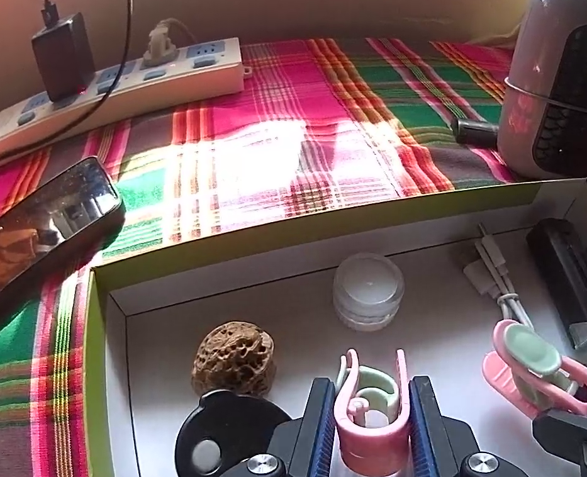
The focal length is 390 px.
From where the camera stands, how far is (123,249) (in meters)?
0.186

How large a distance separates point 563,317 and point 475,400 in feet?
0.203

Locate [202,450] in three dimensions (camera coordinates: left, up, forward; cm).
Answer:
(2.8, -5.8, 9.6)

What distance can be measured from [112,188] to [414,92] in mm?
235

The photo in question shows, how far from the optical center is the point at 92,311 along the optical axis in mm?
124

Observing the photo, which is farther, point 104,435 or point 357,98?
point 357,98

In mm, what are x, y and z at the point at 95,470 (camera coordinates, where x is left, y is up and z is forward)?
(62, -63, 88)

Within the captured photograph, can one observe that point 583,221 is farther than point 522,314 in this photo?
Yes

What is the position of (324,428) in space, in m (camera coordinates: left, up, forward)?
(-0.006, -0.047, 0.089)

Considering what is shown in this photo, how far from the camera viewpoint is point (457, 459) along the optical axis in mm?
69

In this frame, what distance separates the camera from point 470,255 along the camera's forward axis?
169 mm

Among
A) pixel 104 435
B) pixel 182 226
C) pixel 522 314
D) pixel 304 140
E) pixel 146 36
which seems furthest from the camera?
pixel 146 36

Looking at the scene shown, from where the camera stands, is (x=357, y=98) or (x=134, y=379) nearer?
(x=134, y=379)

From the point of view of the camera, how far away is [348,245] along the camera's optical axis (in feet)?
0.520

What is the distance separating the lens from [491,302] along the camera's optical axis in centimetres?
15.2

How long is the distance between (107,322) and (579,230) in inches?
9.14

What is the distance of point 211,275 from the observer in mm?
151

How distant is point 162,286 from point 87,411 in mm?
61

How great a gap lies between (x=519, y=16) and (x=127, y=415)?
1.934ft

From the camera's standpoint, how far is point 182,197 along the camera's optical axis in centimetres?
20.8

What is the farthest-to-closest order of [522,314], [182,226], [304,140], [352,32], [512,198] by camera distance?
[352,32]
[304,140]
[182,226]
[512,198]
[522,314]

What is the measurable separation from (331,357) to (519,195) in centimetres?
11.4

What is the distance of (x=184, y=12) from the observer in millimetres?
374
